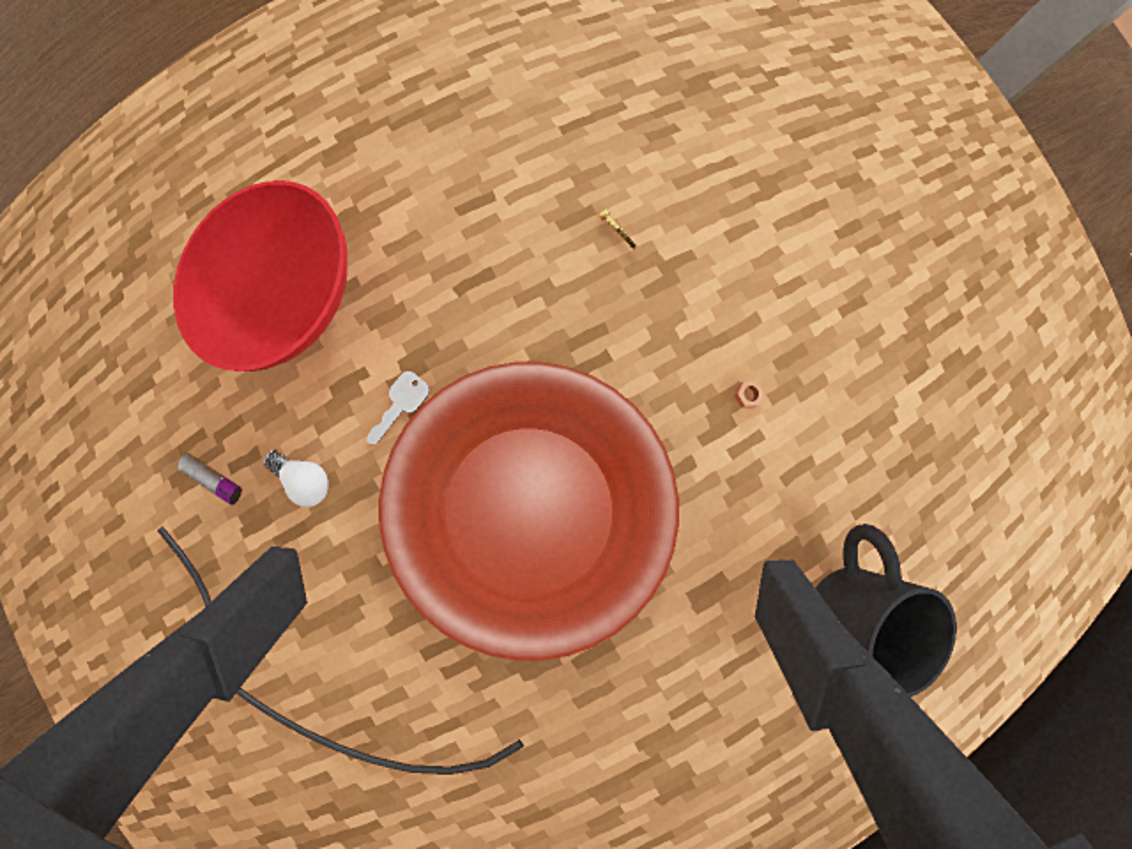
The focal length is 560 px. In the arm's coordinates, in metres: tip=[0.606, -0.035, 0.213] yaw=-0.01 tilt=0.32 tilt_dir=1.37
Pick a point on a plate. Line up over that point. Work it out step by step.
Plate: pixel (529, 512)
Spot straight below the gripper: (536, 508)
Error right in the picture ≈ -0.004 m
Error up in the picture ≈ -0.002 m
Picture right, in the arm's axes = (cos(yaw), sin(yaw)) = (cos(-0.01), sin(-0.01)) = (1.000, -0.010)
Picture up, in the arm's axes = (-sin(yaw), cos(yaw)) = (0.010, 1.000)
Move = error right · picture right + error up · picture up = -0.004 · (1.000, -0.010) + (-0.002) · (0.010, 1.000) = (-0.004, -0.002) m
New position = tip + move = (0.606, -0.035) + (-0.004, -0.002) = (0.602, -0.037) m
Distance to move = √((-0.004)² + (-0.002)²) = 0.004 m
Lined up already (within 0.02 m)? 0.004 < 0.02, so yes
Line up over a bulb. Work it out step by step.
Bulb: pixel (298, 478)
Spot straight below the gripper: (536, 508)
Error right in the picture ≈ -0.143 m
Error up in the picture ≈ 0.016 m
Picture right, in the arm's axes = (cos(yaw), sin(yaw)) = (cos(-0.01), sin(-0.01)) = (1.000, -0.010)
Picture up, in the arm's axes = (-sin(yaw), cos(yaw)) = (0.010, 1.000)
Move = error right · picture right + error up · picture up = -0.143 · (1.000, -0.010) + 0.016 · (0.010, 1.000) = (-0.143, 0.017) m
New position = tip + move = (0.606, -0.035) + (-0.143, 0.017) = (0.463, -0.018) m
Distance to move = √((-0.143)² + 0.017²) = 0.144 m
Lined up already (within 0.02 m)? 0.144 ≥ 0.02, so no
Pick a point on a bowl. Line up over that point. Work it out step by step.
Bowl: pixel (260, 276)
Spot straight below the gripper: (536, 508)
Error right in the picture ≈ -0.196 m
Error up in the picture ≈ 0.151 m
Picture right, in the arm's axes = (cos(yaw), sin(yaw)) = (cos(-0.01), sin(-0.01)) = (1.000, -0.010)
Picture up, in the arm's axes = (-sin(yaw), cos(yaw)) = (0.010, 1.000)
Move = error right · picture right + error up · picture up = -0.196 · (1.000, -0.010) + 0.151 · (0.010, 1.000) = (-0.194, 0.153) m
New position = tip + move = (0.606, -0.035) + (-0.194, 0.153) = (0.412, 0.118) m
Distance to move = √((-0.194)² + 0.153²) = 0.247 m
Lined up already (within 0.02 m)? 0.247 ≥ 0.02, so no
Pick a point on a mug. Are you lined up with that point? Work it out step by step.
Mug: pixel (908, 628)
Spot straight below the gripper: (536, 508)
Error right in the picture ≈ 0.243 m
Error up in the picture ≈ -0.084 m
Picture right, in the arm's axes = (cos(yaw), sin(yaw)) = (cos(-0.01), sin(-0.01)) = (1.000, -0.010)
Picture up, in the arm's axes = (-sin(yaw), cos(yaw)) = (0.010, 1.000)
Move = error right · picture right + error up · picture up = 0.243 · (1.000, -0.010) + (-0.084) · (0.010, 1.000) = (0.242, -0.086) m
New position = tip + move = (0.606, -0.035) + (0.242, -0.086) = (0.848, -0.121) m
Distance to move = √(0.242² + (-0.086)²) = 0.257 m
Lined up (within 0.02 m)? 0.257 ≥ 0.02, so no
